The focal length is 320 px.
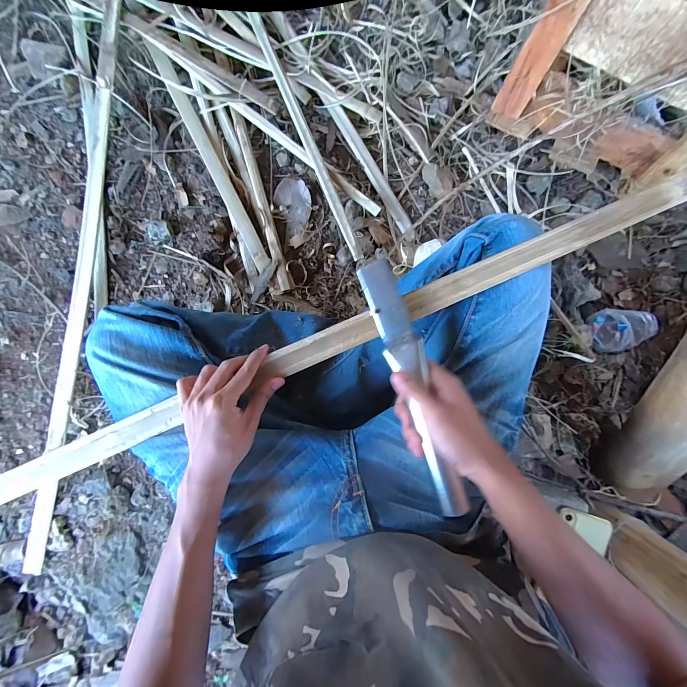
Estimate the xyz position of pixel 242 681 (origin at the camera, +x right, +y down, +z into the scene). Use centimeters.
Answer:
(-10.2, 34.0, 31.8)

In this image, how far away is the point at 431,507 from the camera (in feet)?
1.07

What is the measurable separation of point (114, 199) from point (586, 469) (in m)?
0.96

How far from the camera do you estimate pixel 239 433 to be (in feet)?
1.11

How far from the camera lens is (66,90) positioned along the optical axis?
1.840 feet

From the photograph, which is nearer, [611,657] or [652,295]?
[611,657]

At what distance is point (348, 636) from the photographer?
0.26 m

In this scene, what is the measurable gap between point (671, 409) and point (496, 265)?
0.777 ft

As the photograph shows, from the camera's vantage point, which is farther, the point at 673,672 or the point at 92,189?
the point at 92,189

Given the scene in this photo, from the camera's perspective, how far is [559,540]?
0.28m

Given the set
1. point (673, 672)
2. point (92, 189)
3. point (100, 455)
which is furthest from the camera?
point (92, 189)

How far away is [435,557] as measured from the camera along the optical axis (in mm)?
282

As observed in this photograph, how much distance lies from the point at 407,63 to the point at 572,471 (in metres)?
0.77

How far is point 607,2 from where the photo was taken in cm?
40.5

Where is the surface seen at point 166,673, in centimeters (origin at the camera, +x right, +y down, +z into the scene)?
(-15.0, 27.9, 26.8)

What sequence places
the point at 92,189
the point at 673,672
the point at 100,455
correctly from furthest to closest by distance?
the point at 92,189 > the point at 100,455 > the point at 673,672

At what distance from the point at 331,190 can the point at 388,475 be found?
0.45 metres

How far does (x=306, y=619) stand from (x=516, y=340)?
344mm

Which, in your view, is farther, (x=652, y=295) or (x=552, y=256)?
(x=652, y=295)

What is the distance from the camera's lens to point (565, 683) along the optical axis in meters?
0.20

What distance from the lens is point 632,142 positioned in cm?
48.5

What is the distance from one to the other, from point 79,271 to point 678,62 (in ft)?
3.07

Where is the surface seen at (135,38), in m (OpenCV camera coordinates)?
(-0.365, -0.534, 0.555)
